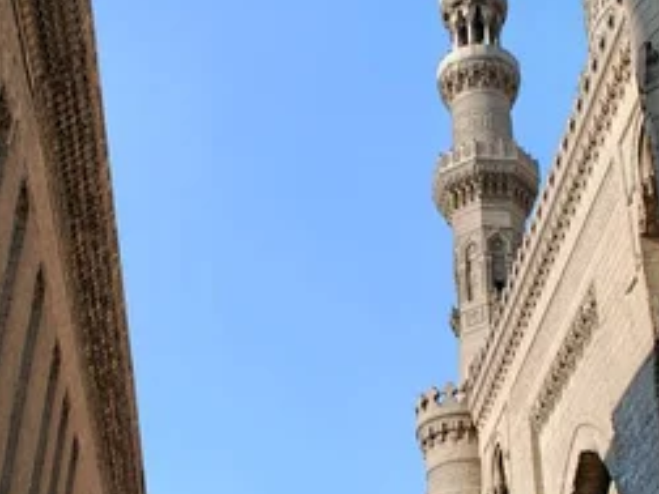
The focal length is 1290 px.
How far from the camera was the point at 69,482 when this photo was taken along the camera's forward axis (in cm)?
2155

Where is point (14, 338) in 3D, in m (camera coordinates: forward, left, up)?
(15.25, 3.73, -1.08)

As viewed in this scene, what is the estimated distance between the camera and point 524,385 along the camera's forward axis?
22874 mm

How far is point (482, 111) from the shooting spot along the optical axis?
3303 centimetres

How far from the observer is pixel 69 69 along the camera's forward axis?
1629 centimetres

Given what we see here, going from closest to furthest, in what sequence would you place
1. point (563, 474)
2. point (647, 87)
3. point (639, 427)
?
point (647, 87) → point (639, 427) → point (563, 474)

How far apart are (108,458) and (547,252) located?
1088cm

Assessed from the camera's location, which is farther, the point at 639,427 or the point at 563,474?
the point at 563,474

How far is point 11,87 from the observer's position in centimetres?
1433

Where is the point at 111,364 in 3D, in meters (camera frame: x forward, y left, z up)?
(23.21, 3.93, -2.12)

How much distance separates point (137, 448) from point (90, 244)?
938 centimetres

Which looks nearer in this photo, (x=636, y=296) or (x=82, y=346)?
(x=636, y=296)

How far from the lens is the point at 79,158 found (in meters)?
17.8

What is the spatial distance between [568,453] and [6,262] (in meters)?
9.42

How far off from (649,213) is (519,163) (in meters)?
15.7

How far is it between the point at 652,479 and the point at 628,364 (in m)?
1.71

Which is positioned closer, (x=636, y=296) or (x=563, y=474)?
(x=636, y=296)

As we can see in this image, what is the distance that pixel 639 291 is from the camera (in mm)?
16295

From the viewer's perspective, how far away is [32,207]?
16.0 meters

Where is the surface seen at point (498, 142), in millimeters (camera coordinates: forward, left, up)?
(32353, -4204, 2610)

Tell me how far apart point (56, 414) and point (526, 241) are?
8250mm

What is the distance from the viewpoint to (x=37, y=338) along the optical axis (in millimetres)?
17280

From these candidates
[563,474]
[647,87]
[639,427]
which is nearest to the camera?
[647,87]
